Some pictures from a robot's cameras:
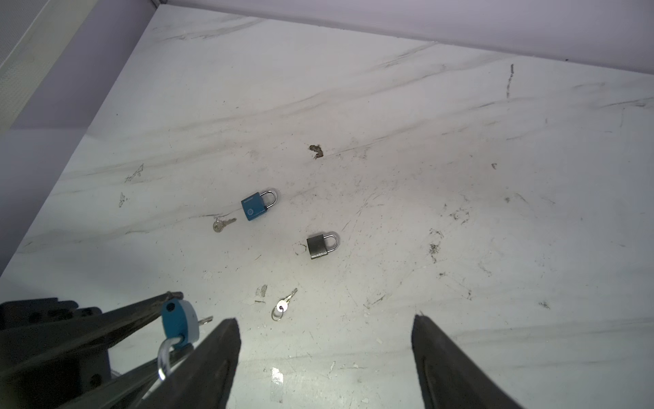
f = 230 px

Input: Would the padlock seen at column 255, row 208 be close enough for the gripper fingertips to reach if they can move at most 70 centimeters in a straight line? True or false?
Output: True
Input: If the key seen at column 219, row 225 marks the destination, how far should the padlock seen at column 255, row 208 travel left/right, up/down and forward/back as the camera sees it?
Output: Left by 7.0 centimeters, down by 2.9 centimeters, forward by 1.4 centimeters
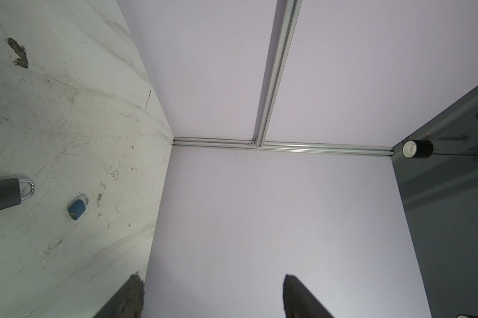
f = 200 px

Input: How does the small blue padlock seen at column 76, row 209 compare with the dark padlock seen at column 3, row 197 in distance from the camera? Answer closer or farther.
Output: Farther
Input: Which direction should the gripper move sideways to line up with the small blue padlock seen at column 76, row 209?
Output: Left
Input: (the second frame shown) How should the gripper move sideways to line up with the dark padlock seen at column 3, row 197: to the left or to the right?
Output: Left
